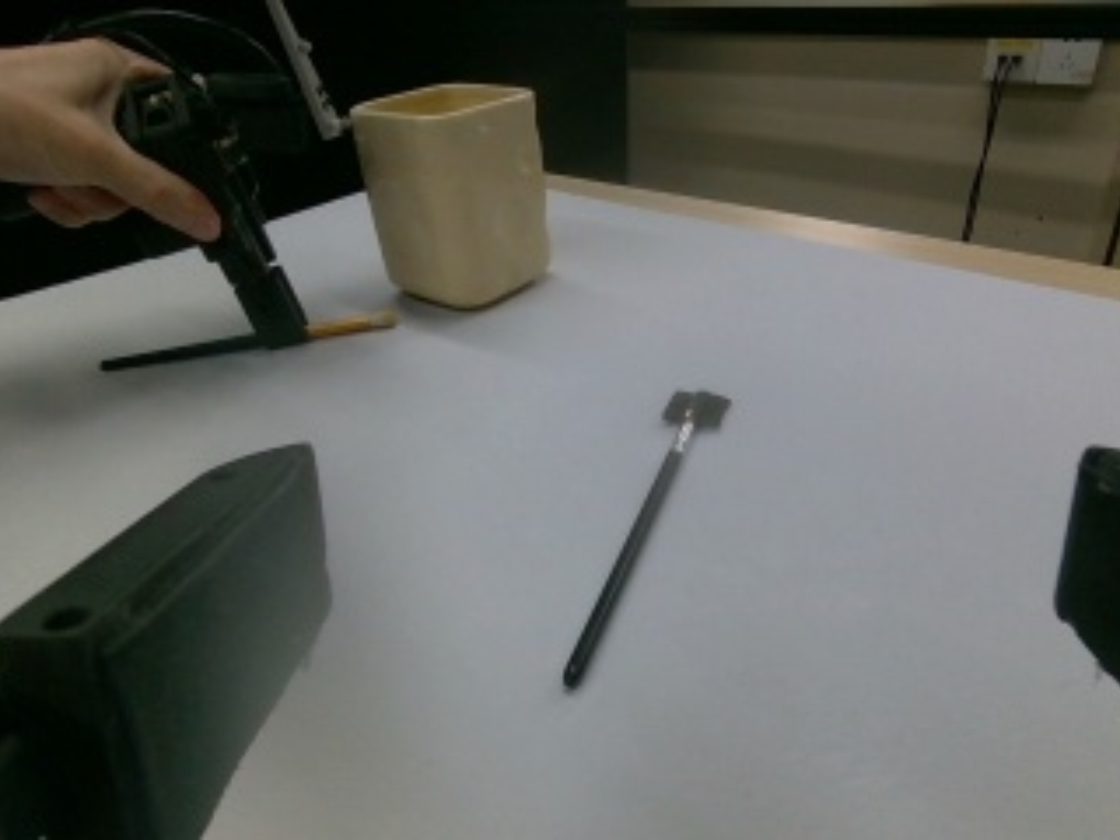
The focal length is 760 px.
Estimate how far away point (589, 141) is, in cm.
147.5
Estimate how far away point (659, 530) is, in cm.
27.4
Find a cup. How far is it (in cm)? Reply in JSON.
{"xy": [446, 134], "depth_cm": 38.6}
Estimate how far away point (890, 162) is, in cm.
147.2
